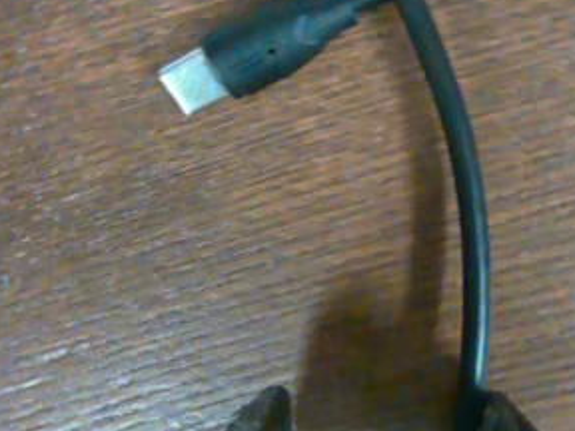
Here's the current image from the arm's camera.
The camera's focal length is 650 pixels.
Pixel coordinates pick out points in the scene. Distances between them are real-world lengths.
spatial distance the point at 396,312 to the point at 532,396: 2.4 centimetres
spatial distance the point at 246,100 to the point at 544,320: 5.6 centimetres
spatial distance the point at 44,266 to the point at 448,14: 7.7 centimetres
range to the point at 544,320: 9.2 centimetres
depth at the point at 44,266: 11.4 centimetres
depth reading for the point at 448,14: 9.1 centimetres
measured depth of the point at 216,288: 10.6 centimetres
